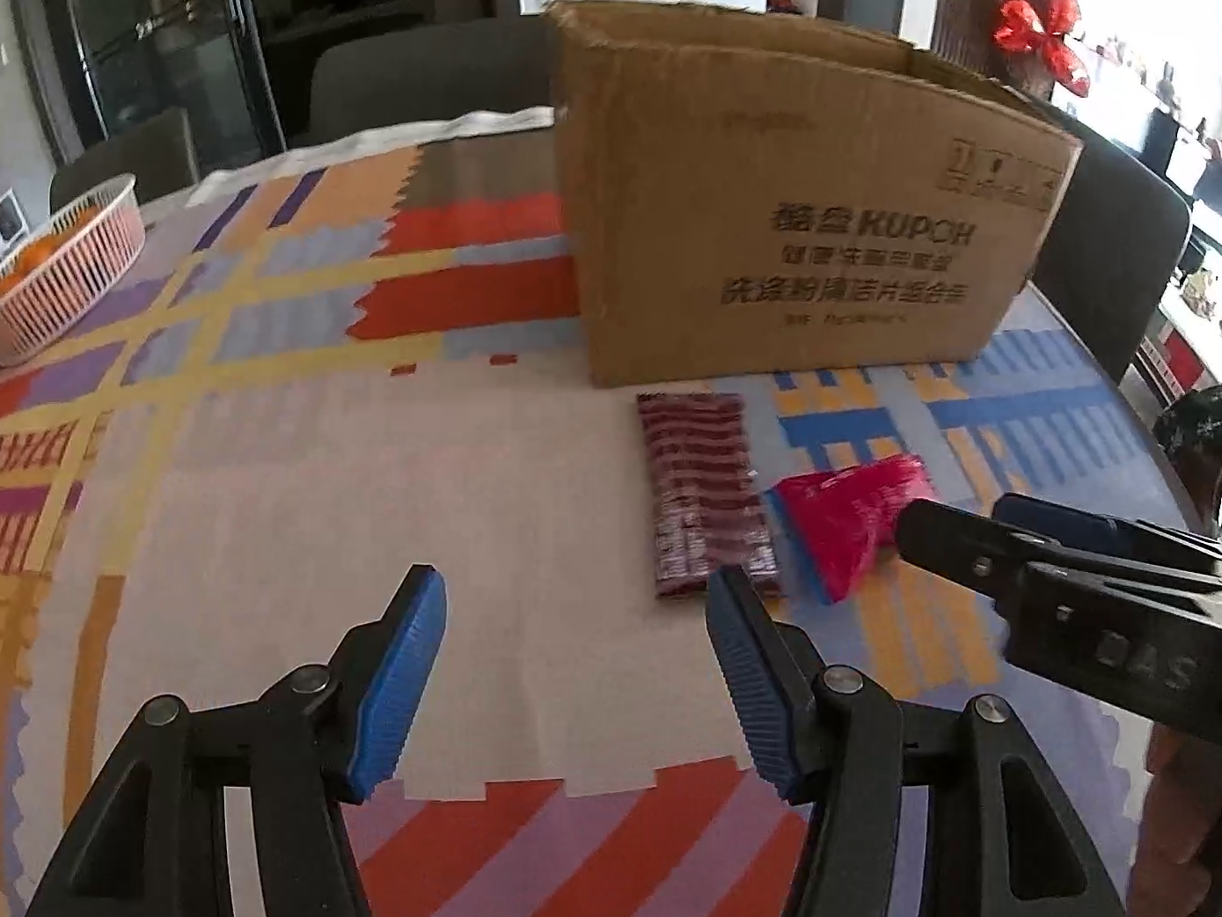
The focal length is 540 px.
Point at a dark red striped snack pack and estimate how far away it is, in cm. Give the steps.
Location: (701, 496)
Edges: (652, 498), (754, 487)
Size in the image = √((754 − 652)² + (498 − 487)²) = 103 px
Physical size ≈ 4.0 cm
Distance = focal length × physical size / size in the image = 540 × 4.0 / 103 = 21.0 cm
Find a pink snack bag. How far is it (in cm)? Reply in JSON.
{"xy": [846, 527], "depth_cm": 17.0}
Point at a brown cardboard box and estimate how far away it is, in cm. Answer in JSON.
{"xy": [802, 209], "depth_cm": 17.3}
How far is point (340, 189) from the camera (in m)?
0.428
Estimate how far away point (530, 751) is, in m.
0.149
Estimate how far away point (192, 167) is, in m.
0.548
